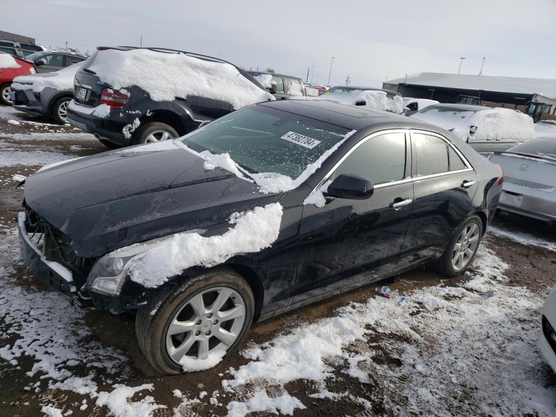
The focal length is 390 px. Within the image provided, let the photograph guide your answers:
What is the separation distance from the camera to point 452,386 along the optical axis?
2.69 meters

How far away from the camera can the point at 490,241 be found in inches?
222

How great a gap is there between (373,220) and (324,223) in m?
0.53

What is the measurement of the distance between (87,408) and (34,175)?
5.81ft

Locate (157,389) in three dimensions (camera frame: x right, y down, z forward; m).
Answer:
(-0.72, 1.08, 2.30)

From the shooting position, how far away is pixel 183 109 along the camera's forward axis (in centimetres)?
611

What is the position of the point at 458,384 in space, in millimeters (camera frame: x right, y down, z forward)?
(1278, 1241, 2723)

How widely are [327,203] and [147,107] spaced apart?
161 inches

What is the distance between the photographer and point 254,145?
128 inches

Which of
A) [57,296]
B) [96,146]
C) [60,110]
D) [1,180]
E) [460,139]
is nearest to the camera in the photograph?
[57,296]

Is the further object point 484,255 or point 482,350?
point 484,255

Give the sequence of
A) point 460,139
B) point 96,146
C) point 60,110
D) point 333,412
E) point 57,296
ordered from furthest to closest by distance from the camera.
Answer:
point 60,110 → point 96,146 → point 460,139 → point 57,296 → point 333,412

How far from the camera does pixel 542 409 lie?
2590 mm

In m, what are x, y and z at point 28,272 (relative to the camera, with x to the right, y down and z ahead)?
(-2.07, 0.53, 3.19)

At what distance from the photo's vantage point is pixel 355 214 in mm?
2912

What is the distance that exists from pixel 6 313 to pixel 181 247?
154cm

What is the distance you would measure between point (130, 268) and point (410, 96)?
44640 millimetres

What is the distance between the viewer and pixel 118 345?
8.48ft

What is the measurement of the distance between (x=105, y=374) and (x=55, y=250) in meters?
0.82

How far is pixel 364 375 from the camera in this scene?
266 centimetres

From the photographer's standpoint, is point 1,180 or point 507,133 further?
point 507,133

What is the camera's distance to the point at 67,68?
942 centimetres

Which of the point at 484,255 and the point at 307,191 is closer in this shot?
the point at 307,191
